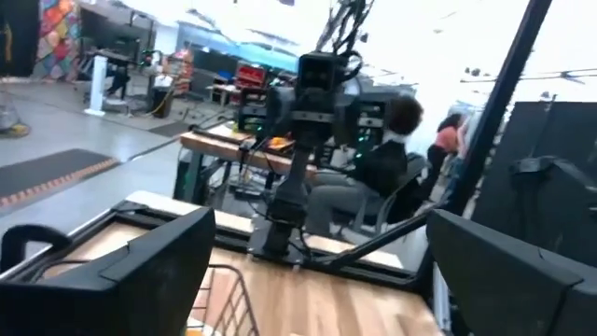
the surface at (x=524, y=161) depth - 0.799 m
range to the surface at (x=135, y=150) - 3.710 m
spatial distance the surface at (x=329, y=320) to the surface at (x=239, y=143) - 1.410 m
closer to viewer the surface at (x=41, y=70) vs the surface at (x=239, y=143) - the surface at (x=239, y=143)
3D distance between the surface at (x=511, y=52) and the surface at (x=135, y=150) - 3.970 m
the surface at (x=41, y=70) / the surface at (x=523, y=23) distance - 6.396 m
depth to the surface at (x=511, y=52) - 0.587 m
